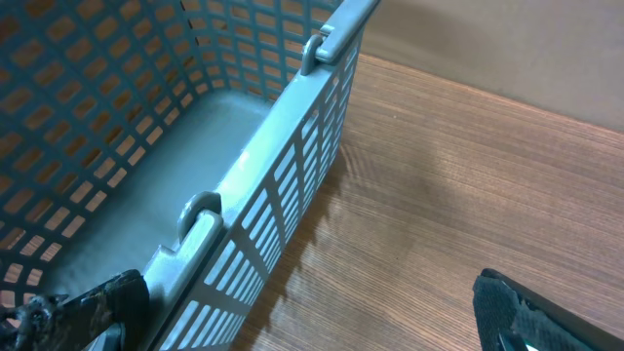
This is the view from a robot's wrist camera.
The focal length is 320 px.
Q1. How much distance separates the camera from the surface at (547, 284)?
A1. ~0.356 metres

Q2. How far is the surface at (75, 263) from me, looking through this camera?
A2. ~0.370 metres

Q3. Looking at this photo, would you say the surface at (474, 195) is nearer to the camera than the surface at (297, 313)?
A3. Nope

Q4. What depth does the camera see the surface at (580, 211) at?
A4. ~0.395 metres

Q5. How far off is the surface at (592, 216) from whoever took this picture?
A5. ~0.391 metres

